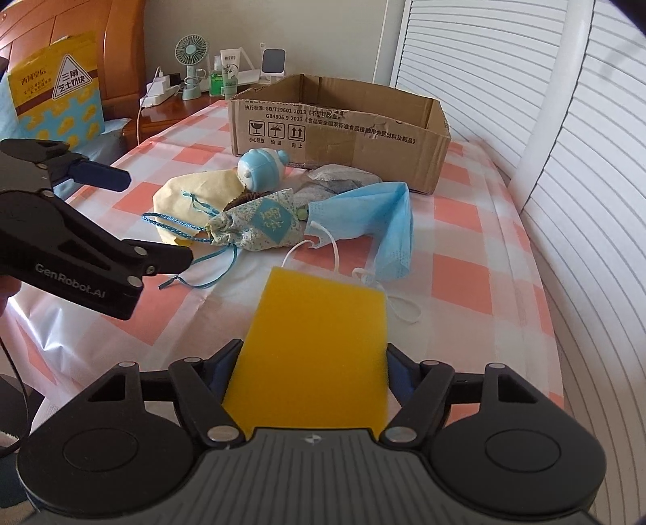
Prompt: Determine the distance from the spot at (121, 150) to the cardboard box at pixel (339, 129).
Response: about 25.3 inches

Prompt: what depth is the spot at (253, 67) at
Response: about 32.2 inches

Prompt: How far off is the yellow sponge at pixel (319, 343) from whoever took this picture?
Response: about 5.1 inches

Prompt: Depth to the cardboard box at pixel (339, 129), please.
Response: about 11.2 inches

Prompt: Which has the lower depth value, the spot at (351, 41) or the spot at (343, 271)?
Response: the spot at (343, 271)

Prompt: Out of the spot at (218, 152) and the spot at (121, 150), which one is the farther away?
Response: the spot at (121, 150)

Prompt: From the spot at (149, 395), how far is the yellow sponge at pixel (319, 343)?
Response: about 2.9 inches

